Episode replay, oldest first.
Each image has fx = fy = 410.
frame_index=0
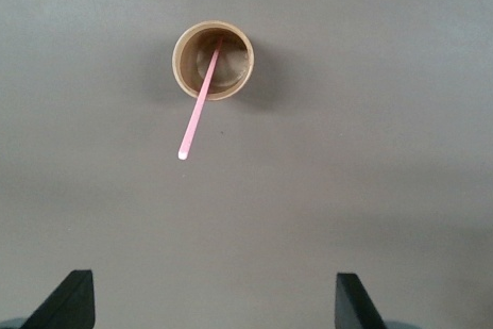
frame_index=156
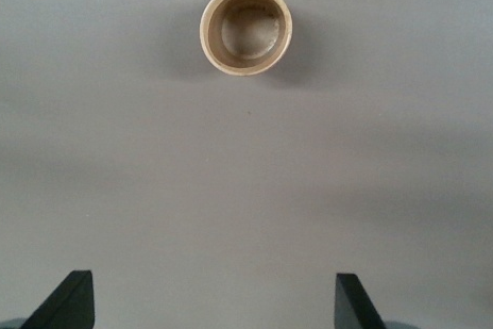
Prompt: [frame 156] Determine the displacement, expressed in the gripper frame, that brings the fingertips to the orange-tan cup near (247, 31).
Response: right 15 mm, up 140 mm, forward 334 mm

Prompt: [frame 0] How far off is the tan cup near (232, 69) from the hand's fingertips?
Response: roughly 397 mm

